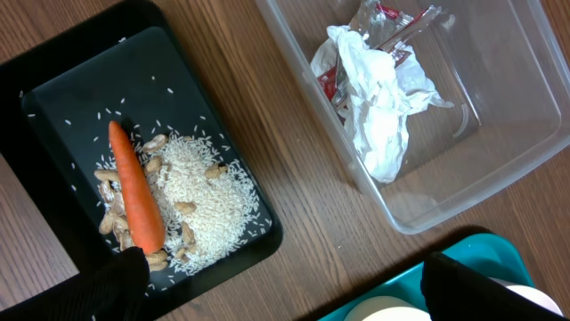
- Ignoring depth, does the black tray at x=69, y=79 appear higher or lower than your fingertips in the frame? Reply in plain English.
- In the frame, the black tray at x=69, y=79 appears higher than the fingertips.
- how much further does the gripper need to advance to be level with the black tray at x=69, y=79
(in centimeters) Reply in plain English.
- 22.6 cm ahead.
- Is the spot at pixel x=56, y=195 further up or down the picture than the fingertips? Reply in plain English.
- The spot at pixel x=56, y=195 is further up in the picture.
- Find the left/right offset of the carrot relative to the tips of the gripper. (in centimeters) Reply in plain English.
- 14.0 cm left, approximately.
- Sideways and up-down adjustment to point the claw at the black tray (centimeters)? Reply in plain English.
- Adjust 21.9 cm left and 1.9 cm up.
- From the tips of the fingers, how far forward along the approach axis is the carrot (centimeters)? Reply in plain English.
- 15.9 cm or so.
